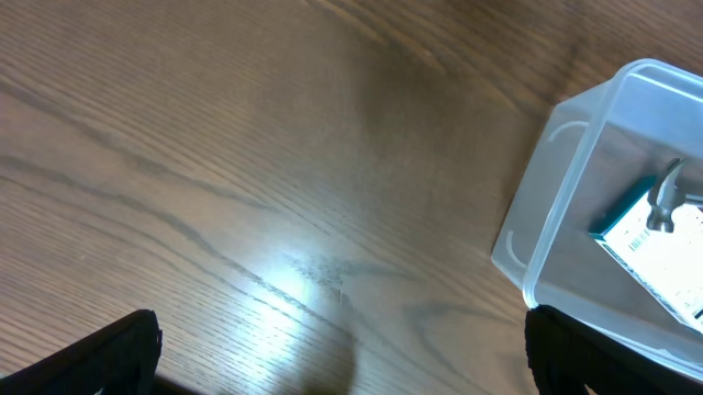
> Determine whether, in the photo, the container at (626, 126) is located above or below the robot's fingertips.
Above
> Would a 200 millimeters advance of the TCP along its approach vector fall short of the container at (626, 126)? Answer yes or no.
Yes
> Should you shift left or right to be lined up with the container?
right
